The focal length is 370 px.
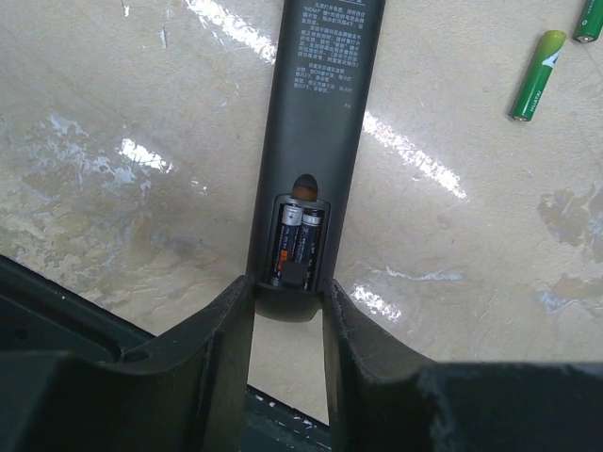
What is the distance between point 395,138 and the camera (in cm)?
19.3

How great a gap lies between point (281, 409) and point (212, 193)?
136 mm

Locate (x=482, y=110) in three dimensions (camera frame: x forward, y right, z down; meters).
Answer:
(0.193, 0.093, -0.063)

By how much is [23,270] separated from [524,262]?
0.921ft

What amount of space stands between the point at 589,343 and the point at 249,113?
0.246m

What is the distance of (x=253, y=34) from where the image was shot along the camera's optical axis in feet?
0.588

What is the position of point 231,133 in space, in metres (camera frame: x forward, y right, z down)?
(0.189, -0.039, -0.049)

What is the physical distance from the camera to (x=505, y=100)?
19.2 centimetres

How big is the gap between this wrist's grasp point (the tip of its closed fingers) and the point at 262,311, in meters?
0.041

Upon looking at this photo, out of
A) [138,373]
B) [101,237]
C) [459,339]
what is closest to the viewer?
[138,373]

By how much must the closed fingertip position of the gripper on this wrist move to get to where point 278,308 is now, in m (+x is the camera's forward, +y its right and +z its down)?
(0.034, -0.006, 0.015)

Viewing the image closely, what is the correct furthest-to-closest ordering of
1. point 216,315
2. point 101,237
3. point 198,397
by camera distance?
1. point 101,237
2. point 216,315
3. point 198,397

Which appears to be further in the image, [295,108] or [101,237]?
[101,237]

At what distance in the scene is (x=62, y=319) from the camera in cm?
20.1

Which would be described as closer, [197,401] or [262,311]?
[197,401]

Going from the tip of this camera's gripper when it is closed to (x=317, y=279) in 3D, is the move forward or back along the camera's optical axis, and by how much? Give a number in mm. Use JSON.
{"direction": "forward", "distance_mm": 37}

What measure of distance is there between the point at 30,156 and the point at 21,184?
0.051ft

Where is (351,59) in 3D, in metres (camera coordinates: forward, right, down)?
(0.169, 0.020, -0.078)

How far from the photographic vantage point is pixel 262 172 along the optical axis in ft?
0.595

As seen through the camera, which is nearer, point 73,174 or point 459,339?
point 73,174

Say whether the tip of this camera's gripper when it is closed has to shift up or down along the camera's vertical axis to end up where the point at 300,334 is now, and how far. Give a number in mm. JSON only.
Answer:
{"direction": "down", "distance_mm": 37}

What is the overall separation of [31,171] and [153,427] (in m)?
0.187

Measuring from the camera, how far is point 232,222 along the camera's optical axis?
0.198 m

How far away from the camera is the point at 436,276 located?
211 mm

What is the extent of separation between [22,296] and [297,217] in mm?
157

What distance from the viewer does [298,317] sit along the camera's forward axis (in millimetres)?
185

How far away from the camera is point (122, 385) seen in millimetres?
46
